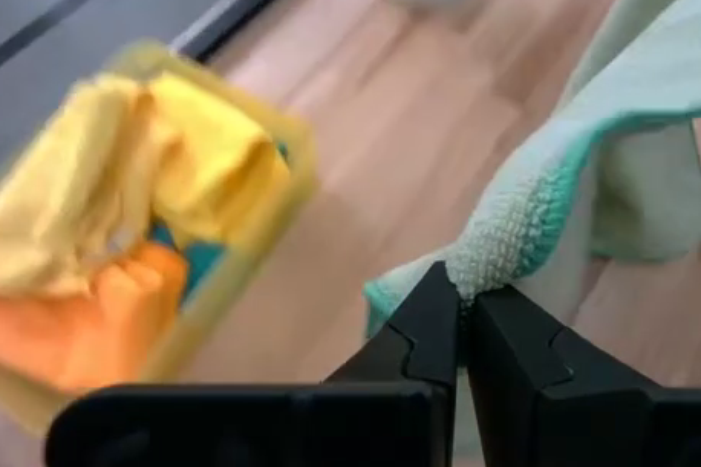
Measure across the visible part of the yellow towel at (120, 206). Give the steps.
Real size ≈ 18.4 cm
Edges: (48, 296), (211, 96)
Size in pixels = sqrt((211 - 48)^2 + (296 - 96)^2) = 258 px
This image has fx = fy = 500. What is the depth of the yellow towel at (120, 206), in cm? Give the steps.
Distance from the camera = focal length * real size / size in pixels = 500 * 18.4 / 258 = 35.7 cm
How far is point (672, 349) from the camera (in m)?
0.38
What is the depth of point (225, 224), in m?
0.38
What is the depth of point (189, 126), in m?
0.38
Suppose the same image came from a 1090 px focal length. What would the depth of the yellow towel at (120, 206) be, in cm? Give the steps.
Distance from the camera = focal length * real size / size in pixels = 1090 * 18.4 / 258 = 77.7 cm
